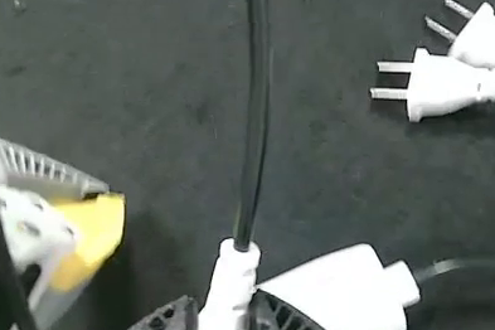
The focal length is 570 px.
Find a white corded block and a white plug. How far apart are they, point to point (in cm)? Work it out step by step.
White corded block: pixel (357, 297), depth ≈ 17.7 cm
White plug: pixel (446, 86), depth ≈ 21.1 cm
Offset across the image ≈ 8.4 cm
Depth offset = 21.1 − 17.7 = 3.4 cm
Straight-line distance = √(offset across the image² + depth offset²) = √(8.4² + 3.4²) = 9.1 cm
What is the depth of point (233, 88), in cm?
23.6
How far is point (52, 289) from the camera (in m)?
0.148
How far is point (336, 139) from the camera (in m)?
0.222
